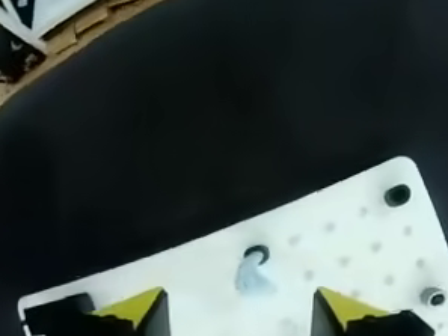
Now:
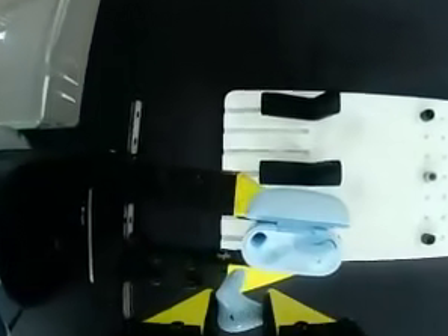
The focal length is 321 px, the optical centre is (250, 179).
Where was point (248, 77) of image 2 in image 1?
[29, 275]
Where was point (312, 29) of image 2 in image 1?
[69, 178]
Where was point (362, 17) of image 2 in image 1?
[125, 121]
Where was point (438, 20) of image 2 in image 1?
[250, 49]
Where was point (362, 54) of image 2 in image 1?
[134, 188]
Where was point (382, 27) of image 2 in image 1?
[155, 122]
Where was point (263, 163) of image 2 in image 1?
out of view
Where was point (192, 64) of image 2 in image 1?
out of view
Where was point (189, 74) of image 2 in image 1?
out of view
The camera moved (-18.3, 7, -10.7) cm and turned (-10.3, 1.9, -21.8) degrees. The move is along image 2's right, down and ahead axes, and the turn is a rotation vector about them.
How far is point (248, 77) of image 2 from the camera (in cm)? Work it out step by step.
Same point in image 1: (29, 275)
Lens distortion: too large to triangulate
Depth by eye: about 30.1 cm
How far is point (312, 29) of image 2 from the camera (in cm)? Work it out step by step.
Same point in image 1: (69, 178)
Lens distortion: too large to triangulate
Depth by eye: about 29.7 cm
